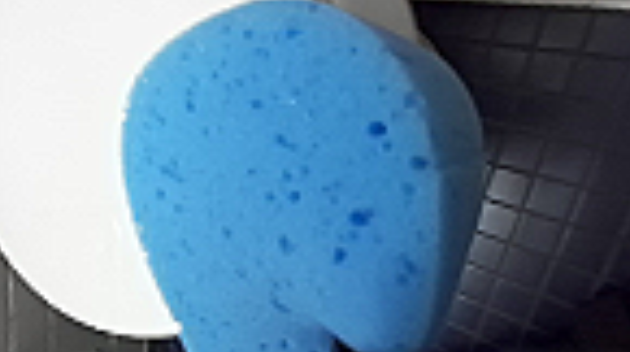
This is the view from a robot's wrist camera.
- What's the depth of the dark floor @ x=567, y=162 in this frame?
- Approximately 50.2 centimetres.
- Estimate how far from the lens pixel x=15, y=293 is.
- Approximately 79.1 centimetres.
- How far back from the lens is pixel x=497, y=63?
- Approximately 52.5 centimetres.
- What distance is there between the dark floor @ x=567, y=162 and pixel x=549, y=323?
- Approximately 22.4 centimetres.
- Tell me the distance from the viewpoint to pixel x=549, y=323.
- Approximately 53.4 centimetres.
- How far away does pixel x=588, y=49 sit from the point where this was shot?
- Approximately 47.1 centimetres.
